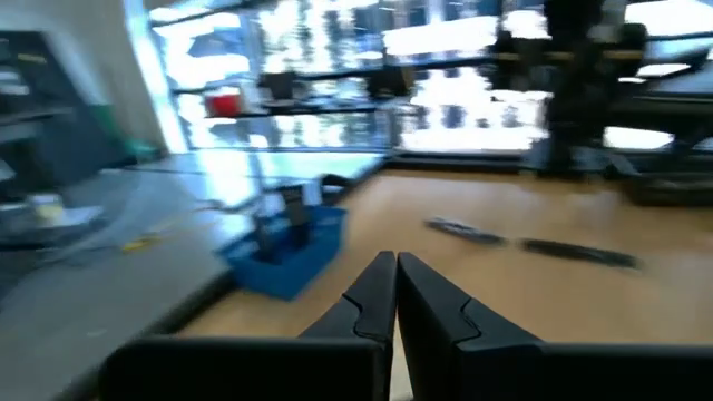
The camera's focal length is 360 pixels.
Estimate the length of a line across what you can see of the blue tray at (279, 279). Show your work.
Physical span ≈ 16.0 cm
Opposite edges: (238, 285), (344, 219)
Apparent span = √((344 − 238)² + (285 − 219)²) = 125 px
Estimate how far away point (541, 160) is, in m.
0.669
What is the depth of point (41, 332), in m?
1.776
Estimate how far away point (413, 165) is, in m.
0.799
